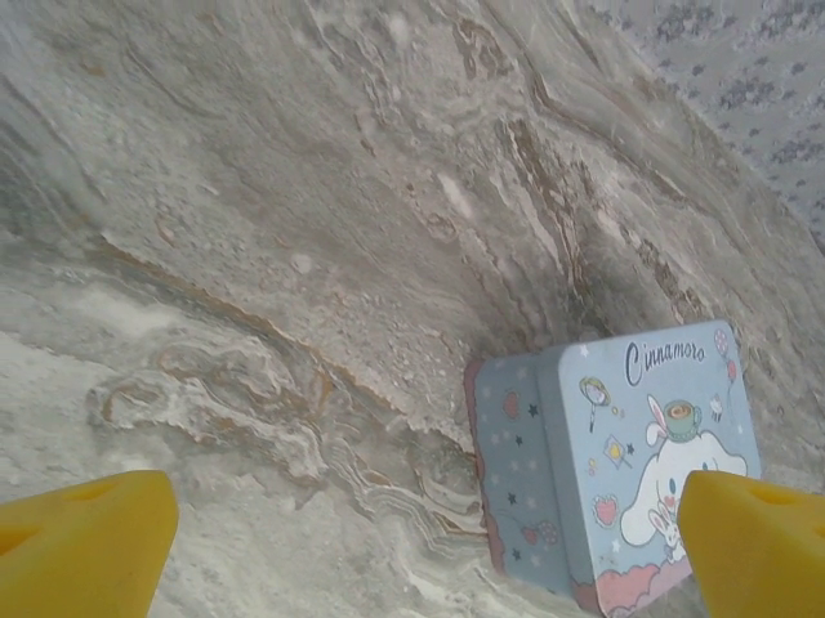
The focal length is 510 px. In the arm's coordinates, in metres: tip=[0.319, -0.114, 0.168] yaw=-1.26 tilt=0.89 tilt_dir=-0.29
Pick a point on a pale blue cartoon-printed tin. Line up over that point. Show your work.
Pale blue cartoon-printed tin: at (591, 431)
Spot straight below the gripper: (222, 465)
Offset right in the image ≈ 0.148 m
Offset up in the image ≈ 0.014 m
Image right, in the arm's axes = (cos(yaw), sin(yaw)) = (cos(-1.26), sin(-1.26)) = (0.306, -0.952)
Image up, in the arm's axes = (-sin(yaw), cos(yaw)) = (0.952, 0.306)
Move = offset right * image right + offset up * image up = 0.148 * (0.306, -0.952) + 0.014 * (0.952, 0.306) = (0.059, -0.137) m
New position = tip + move = (0.319, -0.114) + (0.059, -0.137) = (0.378, -0.251) m
Length of the move = sqrt(0.059^2 + (-0.137)^2) = 0.149 m
Lined up before moving (within 0.02 m)? 0.149 >= 0.02, so no
